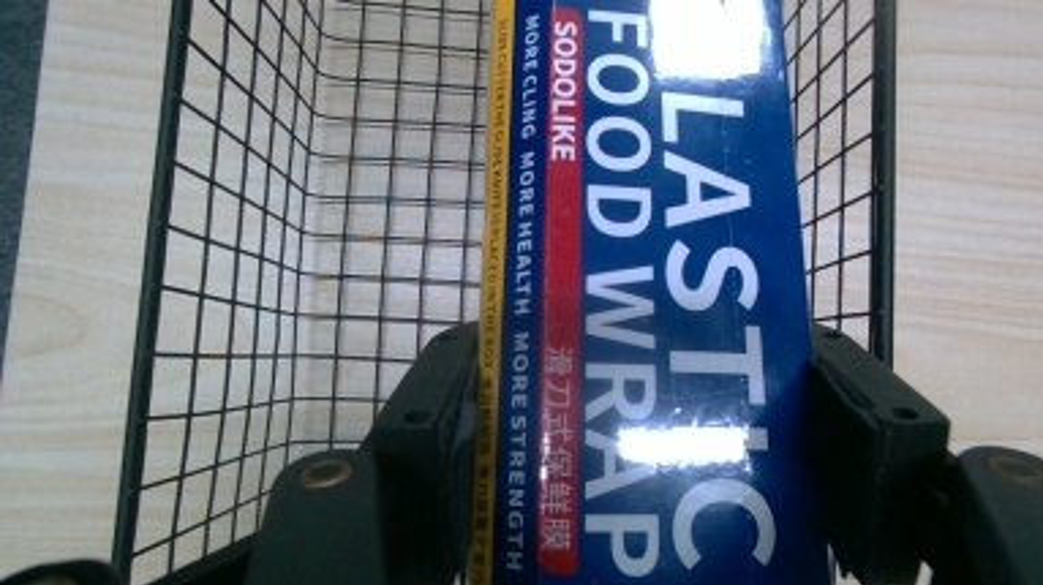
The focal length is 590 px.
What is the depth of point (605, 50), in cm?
10.0
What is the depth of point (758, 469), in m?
0.084
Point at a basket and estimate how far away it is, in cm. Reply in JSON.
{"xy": [319, 216], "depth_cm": 19.1}
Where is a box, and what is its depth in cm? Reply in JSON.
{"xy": [652, 548], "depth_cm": 8.0}
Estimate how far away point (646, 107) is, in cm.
9.7
